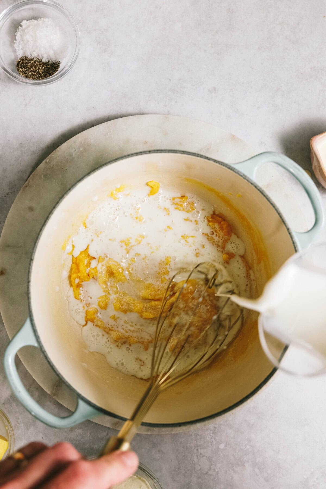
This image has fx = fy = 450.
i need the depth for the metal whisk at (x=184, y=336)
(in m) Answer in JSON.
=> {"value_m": 0.463}
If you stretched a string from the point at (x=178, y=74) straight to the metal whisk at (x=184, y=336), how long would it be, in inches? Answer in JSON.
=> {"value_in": 11.0}
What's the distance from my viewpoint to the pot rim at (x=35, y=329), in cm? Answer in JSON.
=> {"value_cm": 38.0}
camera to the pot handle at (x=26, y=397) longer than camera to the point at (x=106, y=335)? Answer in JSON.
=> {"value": false}
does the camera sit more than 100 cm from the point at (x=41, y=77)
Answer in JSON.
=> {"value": false}
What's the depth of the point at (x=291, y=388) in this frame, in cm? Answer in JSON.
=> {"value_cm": 48.1}
